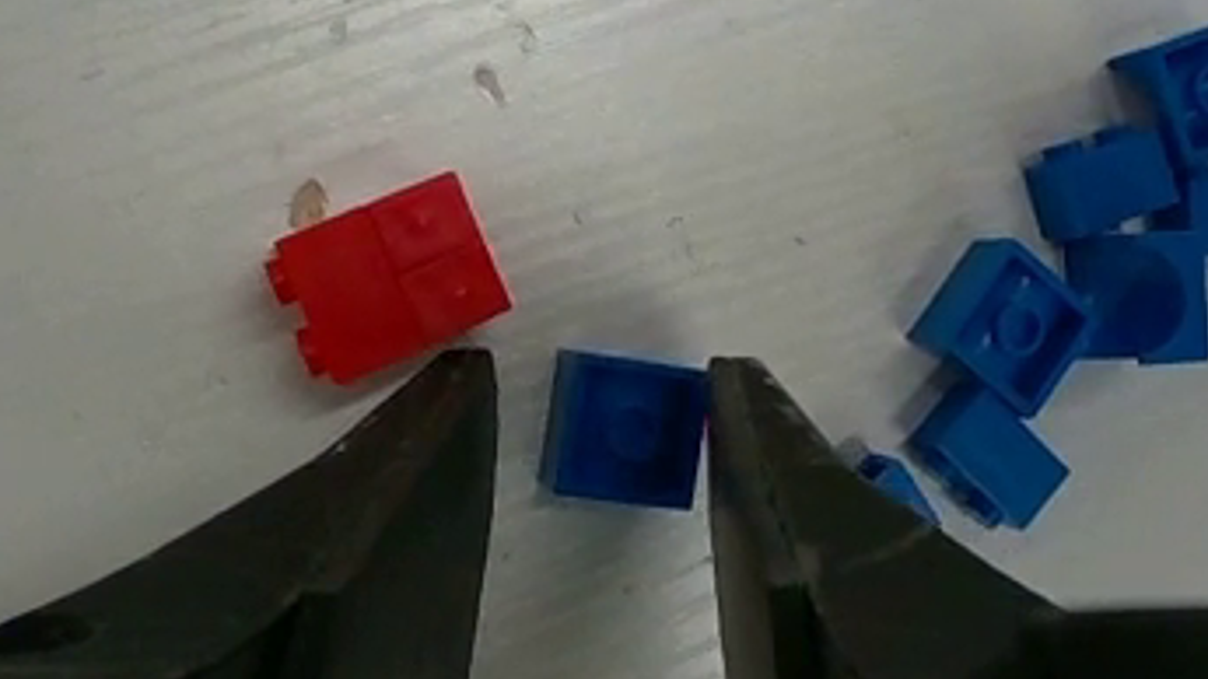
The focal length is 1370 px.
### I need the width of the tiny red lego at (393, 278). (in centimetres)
1.9 centimetres

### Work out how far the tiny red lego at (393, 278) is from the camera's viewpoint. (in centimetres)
13.8 centimetres

